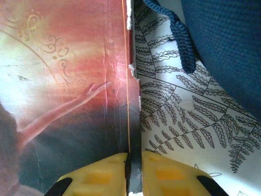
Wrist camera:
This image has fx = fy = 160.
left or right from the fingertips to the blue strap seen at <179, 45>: right
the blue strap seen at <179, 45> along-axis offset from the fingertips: 6mm
